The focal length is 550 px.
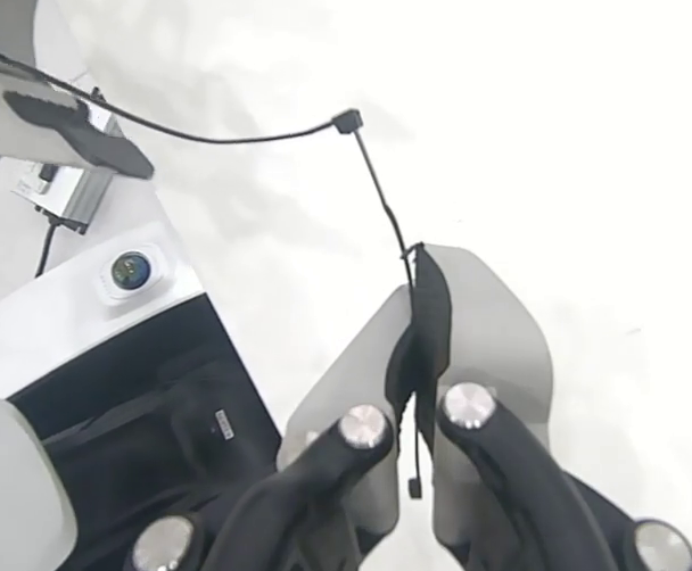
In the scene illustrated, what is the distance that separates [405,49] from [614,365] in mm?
197

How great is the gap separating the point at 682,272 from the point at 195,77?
0.937ft

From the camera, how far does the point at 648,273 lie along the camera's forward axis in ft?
0.75

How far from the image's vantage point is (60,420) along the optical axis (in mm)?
782

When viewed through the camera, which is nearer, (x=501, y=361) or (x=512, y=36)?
(x=501, y=361)

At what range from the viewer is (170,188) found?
31.3 cm

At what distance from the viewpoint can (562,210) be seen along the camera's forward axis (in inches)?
9.61

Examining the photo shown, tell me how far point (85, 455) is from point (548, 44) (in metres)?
0.78

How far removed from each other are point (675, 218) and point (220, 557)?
0.809 ft

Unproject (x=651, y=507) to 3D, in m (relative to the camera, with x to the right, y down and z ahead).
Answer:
(0.142, 0.102, 0.216)

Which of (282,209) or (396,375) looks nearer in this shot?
(396,375)

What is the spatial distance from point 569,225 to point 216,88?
213mm

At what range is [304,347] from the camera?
10.94 inches

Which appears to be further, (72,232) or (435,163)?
(72,232)

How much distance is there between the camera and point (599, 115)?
0.797ft

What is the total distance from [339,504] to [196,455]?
73.2 centimetres

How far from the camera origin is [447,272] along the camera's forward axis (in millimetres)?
91

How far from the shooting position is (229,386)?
2.492ft

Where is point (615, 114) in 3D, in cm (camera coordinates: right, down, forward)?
(13.6, -8.6, 24.0)

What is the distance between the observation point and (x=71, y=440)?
0.79 meters

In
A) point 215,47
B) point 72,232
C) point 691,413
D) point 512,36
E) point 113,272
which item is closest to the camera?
point 691,413

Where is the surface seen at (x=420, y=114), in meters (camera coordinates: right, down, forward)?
(0.043, -0.091, 0.272)

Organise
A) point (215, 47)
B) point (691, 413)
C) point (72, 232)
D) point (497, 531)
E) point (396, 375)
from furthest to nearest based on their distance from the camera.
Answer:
point (72, 232), point (215, 47), point (691, 413), point (396, 375), point (497, 531)
